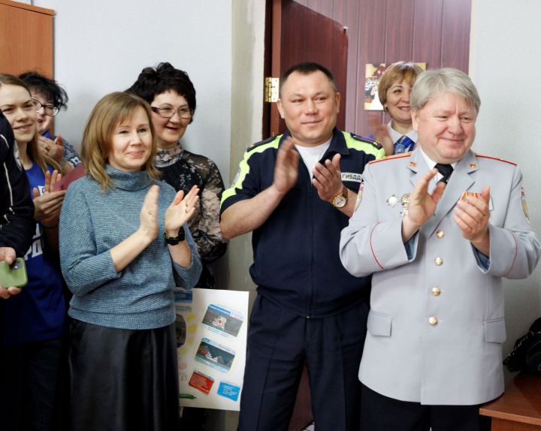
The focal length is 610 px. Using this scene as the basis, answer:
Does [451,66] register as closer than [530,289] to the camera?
No

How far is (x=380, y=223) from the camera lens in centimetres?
167

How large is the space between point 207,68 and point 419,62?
7.00 ft

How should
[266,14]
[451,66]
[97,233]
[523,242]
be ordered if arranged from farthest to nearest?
[451,66] > [266,14] > [97,233] > [523,242]

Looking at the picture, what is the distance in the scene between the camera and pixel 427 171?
1.70m

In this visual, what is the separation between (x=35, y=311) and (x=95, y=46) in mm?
1587

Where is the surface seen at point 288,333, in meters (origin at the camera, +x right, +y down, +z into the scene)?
(0.06, 0.37, 1.94)

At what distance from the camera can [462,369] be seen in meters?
1.61

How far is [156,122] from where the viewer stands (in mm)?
2406

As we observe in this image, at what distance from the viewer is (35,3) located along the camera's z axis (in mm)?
3145

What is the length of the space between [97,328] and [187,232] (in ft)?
1.49

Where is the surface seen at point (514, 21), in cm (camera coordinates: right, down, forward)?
(85, -67, 212)

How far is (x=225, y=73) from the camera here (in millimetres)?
2822

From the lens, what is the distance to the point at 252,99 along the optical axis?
282 cm

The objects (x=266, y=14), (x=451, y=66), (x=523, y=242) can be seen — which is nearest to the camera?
(x=523, y=242)

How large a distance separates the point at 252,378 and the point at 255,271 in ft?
1.14

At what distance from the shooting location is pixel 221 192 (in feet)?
8.21

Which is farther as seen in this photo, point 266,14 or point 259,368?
point 266,14

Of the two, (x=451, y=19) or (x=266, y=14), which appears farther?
(x=451, y=19)

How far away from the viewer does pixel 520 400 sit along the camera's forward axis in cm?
173

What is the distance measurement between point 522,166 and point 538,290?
1.43ft

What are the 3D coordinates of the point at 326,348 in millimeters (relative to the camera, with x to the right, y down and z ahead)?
(176, 416, 1920)

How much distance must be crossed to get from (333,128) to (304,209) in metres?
0.31
